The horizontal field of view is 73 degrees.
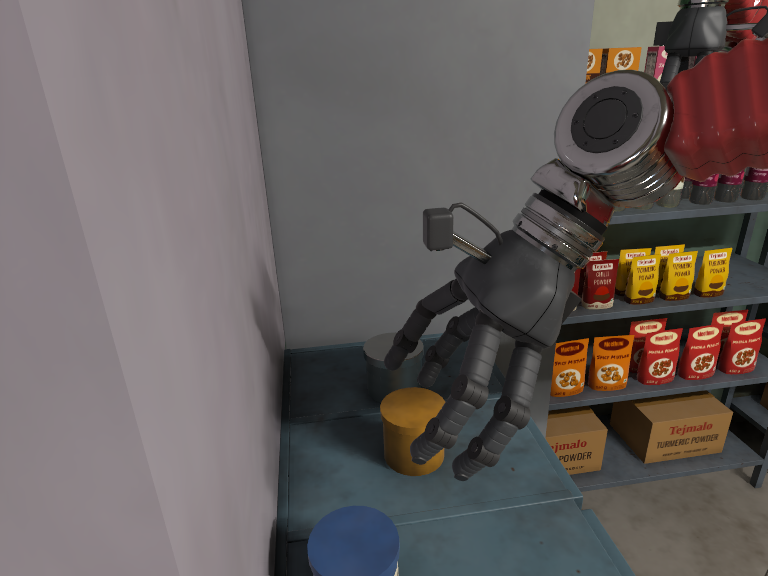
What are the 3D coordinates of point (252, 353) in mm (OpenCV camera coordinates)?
(-108, 54, 426)

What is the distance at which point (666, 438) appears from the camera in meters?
2.006

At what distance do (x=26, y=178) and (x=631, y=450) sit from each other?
7.790 ft

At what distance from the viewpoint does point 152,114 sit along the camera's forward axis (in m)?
0.205

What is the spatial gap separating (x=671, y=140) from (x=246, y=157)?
0.374 meters

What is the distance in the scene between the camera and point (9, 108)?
0.394ft

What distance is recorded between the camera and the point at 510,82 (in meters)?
0.701

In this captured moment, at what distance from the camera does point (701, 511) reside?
2009 millimetres

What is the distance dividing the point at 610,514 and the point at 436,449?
2021 mm

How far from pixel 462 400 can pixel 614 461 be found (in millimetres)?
2034

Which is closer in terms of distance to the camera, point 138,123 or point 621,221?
point 138,123

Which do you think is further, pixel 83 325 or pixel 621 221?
pixel 621 221

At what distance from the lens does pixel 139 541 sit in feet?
0.577

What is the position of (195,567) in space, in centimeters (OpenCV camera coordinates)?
(-7.5, 11.1, 20.5)

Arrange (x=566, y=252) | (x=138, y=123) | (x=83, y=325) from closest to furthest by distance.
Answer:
(x=83, y=325), (x=138, y=123), (x=566, y=252)

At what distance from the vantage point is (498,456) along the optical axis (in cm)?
35.1

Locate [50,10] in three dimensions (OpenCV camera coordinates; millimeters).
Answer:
(-81, -68, 127)

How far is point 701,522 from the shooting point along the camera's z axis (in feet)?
6.439

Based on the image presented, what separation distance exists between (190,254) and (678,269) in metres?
1.780

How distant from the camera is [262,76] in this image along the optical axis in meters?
0.652

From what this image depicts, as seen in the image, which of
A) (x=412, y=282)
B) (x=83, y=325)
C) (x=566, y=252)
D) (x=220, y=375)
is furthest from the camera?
(x=412, y=282)

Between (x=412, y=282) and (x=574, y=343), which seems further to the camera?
(x=574, y=343)

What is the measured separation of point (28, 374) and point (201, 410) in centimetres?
9.9
